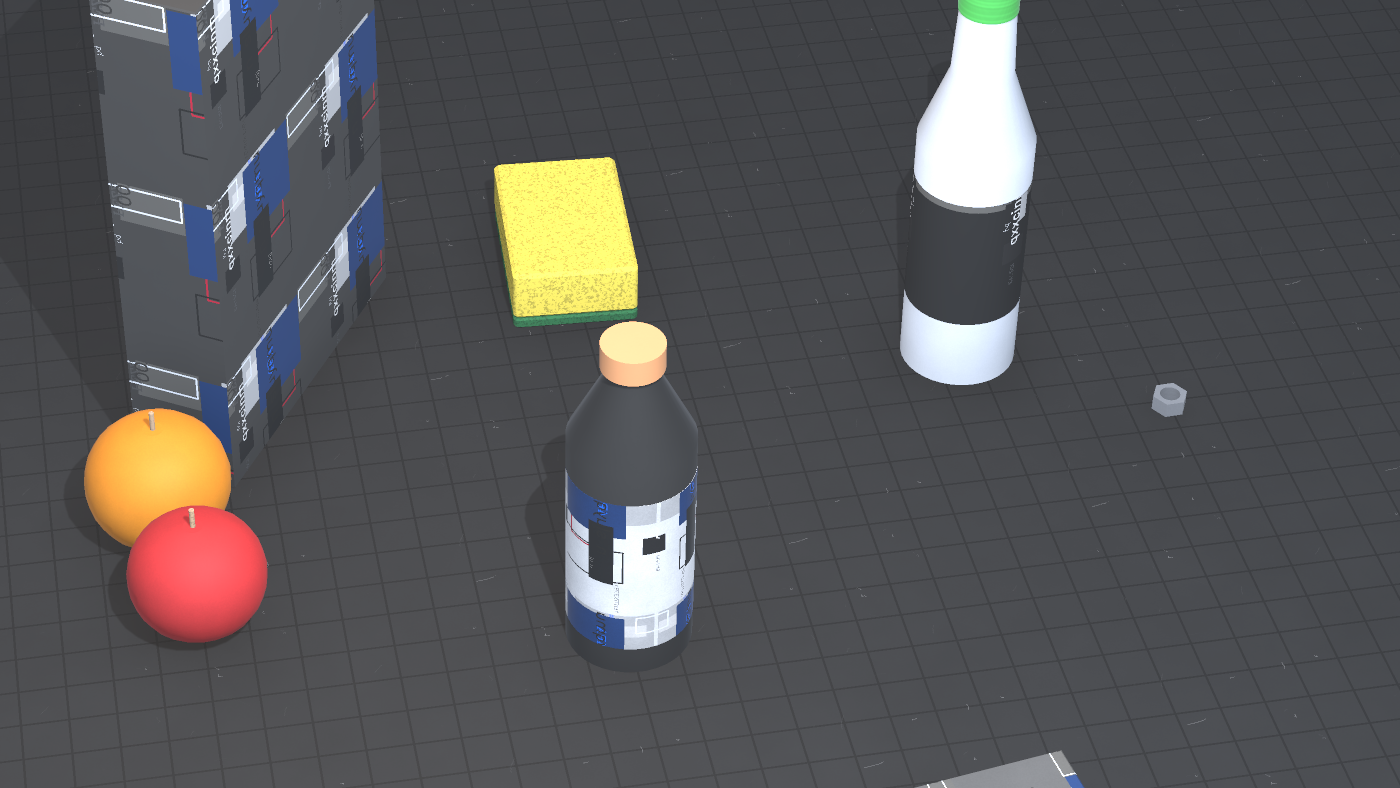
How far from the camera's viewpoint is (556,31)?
2032 mm

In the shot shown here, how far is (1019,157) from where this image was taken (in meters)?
1.707

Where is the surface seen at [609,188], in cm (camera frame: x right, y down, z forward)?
(-4.9, -11.1, 185.6)

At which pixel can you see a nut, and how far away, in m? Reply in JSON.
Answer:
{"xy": [1169, 399], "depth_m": 1.784}

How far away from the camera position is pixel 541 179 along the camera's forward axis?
6.104 ft

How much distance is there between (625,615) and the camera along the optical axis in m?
1.596

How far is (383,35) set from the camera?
2.025 meters

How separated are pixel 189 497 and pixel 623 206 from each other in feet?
1.067

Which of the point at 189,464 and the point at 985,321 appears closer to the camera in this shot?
the point at 189,464

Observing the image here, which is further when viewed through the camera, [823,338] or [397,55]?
[397,55]

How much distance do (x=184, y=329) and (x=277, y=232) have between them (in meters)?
0.069

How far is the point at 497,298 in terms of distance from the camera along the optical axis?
72.27 inches

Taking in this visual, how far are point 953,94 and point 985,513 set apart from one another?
208 millimetres

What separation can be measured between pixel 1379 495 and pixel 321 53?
1.876 feet

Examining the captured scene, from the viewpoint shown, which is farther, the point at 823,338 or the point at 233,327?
the point at 823,338

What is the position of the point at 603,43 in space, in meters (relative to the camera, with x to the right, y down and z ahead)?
(-0.057, -0.206, 2.024)

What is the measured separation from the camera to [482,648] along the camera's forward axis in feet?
5.348

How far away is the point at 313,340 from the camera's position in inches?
69.55
